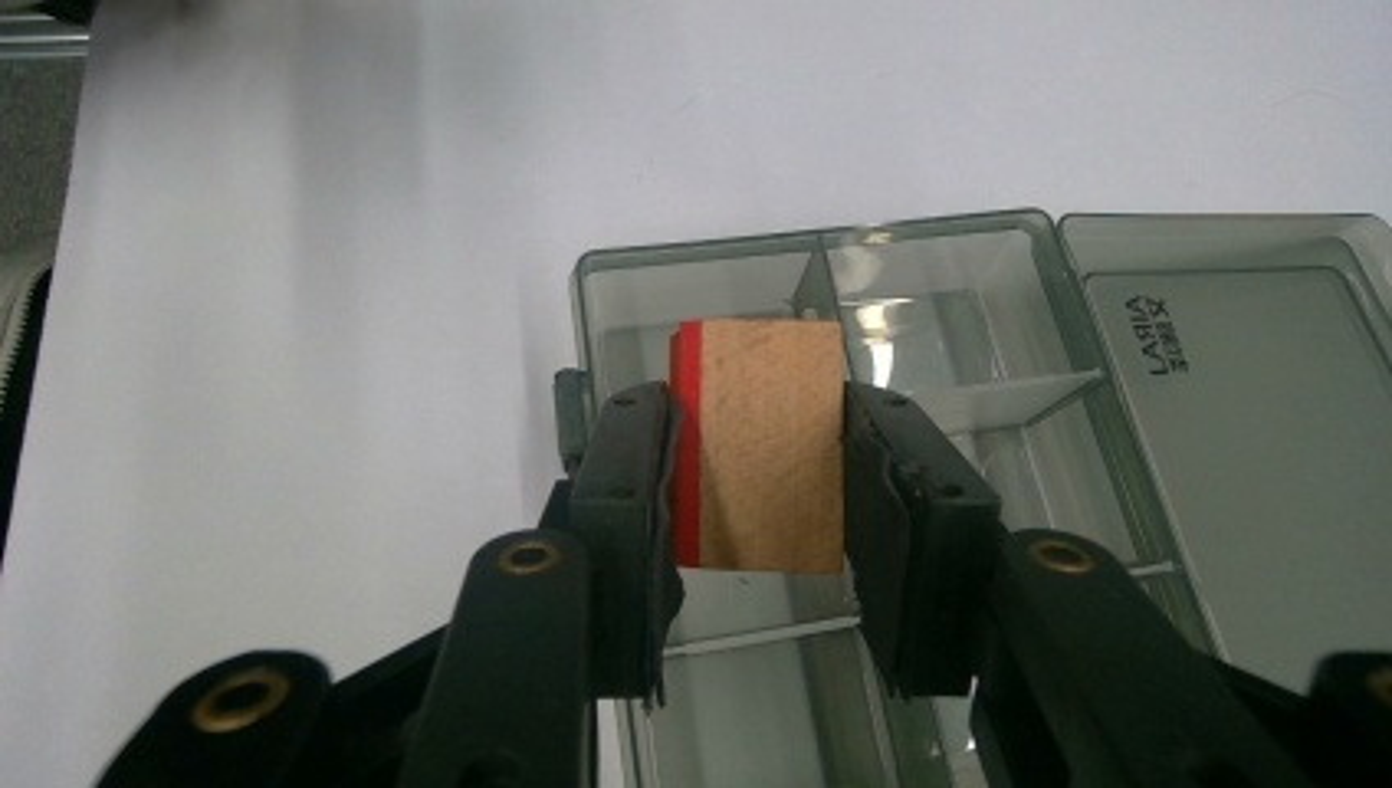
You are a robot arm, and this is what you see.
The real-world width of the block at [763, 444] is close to 20 millimeters.
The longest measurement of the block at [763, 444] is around 30 millimeters.
